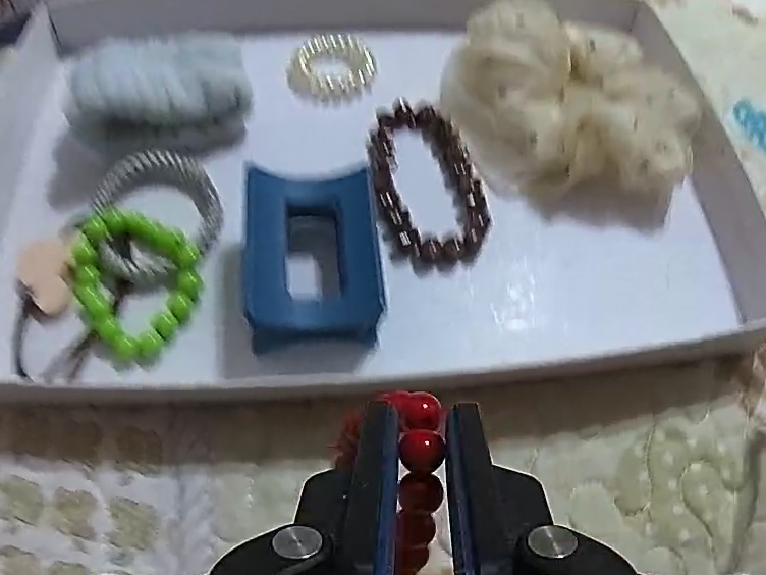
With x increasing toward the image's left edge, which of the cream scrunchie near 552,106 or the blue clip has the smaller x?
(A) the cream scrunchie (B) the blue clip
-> (A) the cream scrunchie
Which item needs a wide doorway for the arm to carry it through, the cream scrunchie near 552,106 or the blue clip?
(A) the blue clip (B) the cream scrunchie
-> (B) the cream scrunchie
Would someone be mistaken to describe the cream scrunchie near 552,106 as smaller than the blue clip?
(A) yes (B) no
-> (A) yes
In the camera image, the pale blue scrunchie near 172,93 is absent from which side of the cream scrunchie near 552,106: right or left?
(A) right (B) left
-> (A) right
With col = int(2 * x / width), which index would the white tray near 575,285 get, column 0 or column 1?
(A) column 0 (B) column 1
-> (B) column 1
